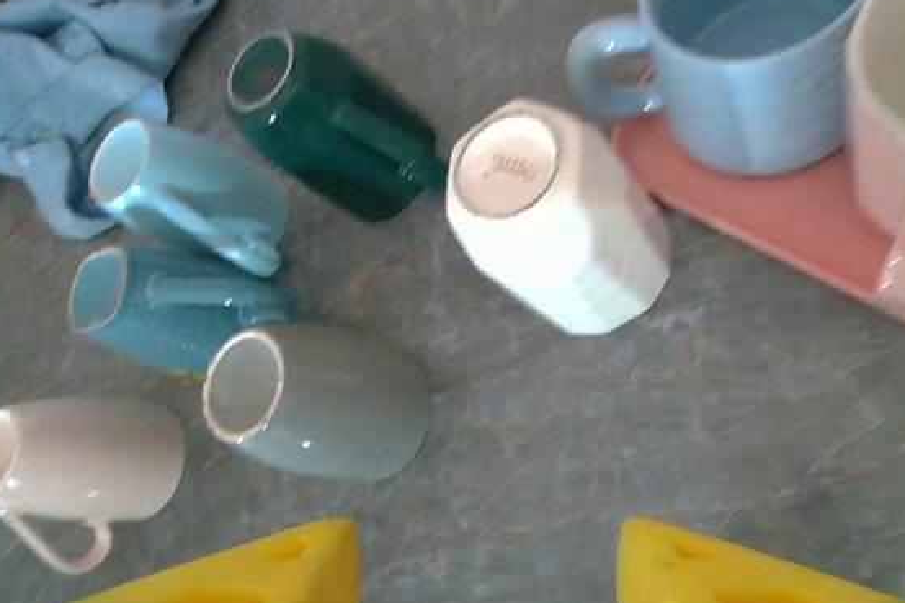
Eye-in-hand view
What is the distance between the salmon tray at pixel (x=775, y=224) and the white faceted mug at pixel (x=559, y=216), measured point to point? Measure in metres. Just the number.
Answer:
0.126
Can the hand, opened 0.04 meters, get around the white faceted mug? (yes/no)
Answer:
no
